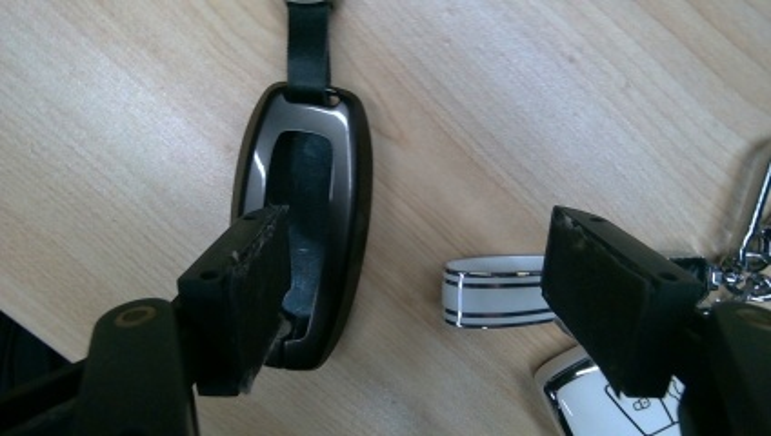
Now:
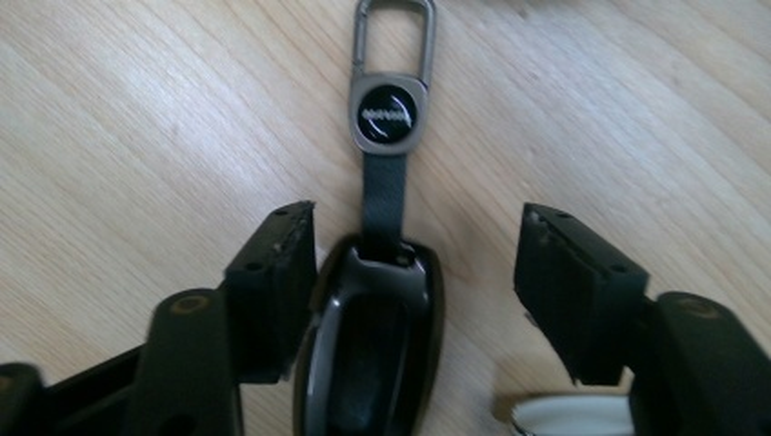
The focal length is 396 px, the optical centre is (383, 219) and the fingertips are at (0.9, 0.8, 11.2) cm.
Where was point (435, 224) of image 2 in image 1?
[363, 85]
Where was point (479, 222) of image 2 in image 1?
[406, 82]
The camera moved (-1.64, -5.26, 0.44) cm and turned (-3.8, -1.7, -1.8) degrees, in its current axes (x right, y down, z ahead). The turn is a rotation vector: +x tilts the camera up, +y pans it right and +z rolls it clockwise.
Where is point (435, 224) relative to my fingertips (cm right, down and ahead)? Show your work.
Match in image 1: (363, 85)
Lens distortion: small
With the camera's turn undone = (363, 85) rotated by (3.8, 1.7, 1.8) degrees = (379, 55)
Parallax in y = 55 - 224 = -169 px
Pixels from centre = 55 - 219 = -164 px
Depth = (focal length · move down - pixels from centre · move ahead) / parallax = (396 · (-5.26) - (-164) · 0.44) / (-169) = (-2082.96 - (-72.16)) / (-169) = -2010.8 / (-169) = 11.9 cm
Right of the camera = (x - centre x) · depth / focal length = (435 - 383) · 11.9 / 396 = 1.6 cm
Down from the camera = (y - centre y) · depth / focal length = (224 - 219) · 11.9 / 396 = 0.2 cm
Offset = (right, down, depth) - fingertips = (1.6, 0.2, 11.9) - (0.9, 0.8, 11.2) = (0.7, -0.6, 0.7) cm
Between the fingers? maybe
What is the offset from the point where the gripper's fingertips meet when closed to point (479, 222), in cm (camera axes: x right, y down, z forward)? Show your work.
Match in image 1: (406, 82)
Lens distortion: small
With the camera's turn undone = (406, 82) rotated by (3.8, 1.7, 1.8) degrees = (423, 53)
Parallax in y = 53 - 222 = -169 px
Pixels from centre = 53 - 219 = -166 px
Depth = (focal length · move down - pixels from centre · move ahead) / parallax = (396 · (-5.26) - (-166) · 0.44) / (-169) = (-2082.96 - (-73.04)) / (-169) = -2009.92 / (-169) = 11.9 cm
Right of the camera = (x - centre x) · depth / focal length = (479 - 383) · 11.9 / 396 = 2.9 cm
Down from the camera = (y - centre y) · depth / focal length = (222 - 219) · 11.9 / 396 = 0.1 cm
Offset = (right, down, depth) - fingertips = (2.9, 0.1, 11.9) - (0.9, 0.8, 11.2) = (2.0, -0.7, 0.7) cm
Between the fingers? maybe
